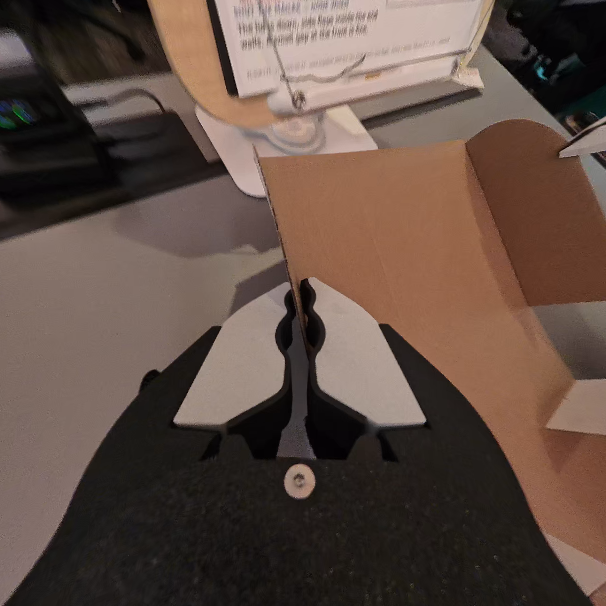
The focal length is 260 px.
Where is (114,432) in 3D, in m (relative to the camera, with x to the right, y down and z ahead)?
(-0.045, 0.031, 0.061)

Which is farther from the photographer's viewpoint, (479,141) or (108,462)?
(479,141)

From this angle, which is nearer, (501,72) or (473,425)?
(473,425)

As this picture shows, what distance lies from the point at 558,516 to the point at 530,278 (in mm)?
227

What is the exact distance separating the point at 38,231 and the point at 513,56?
3.168 meters

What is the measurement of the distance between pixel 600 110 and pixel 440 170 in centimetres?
249.1

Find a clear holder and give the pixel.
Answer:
(345, 39)

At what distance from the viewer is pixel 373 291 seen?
0.210m

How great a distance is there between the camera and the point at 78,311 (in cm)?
23.8

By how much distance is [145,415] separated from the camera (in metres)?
0.065

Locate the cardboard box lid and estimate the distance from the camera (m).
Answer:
(388,248), 0.221 m

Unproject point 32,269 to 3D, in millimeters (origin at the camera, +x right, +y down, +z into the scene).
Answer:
(-253, -31, 242)

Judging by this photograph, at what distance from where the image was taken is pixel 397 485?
0.049 m

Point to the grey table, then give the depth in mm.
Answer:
[96, 311], 242 mm

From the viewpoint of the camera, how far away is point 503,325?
269mm

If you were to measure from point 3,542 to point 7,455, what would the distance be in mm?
56

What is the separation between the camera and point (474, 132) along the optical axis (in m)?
0.456

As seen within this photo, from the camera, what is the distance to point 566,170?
23.5 cm

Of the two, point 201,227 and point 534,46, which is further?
point 534,46

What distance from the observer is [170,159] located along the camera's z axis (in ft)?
1.019
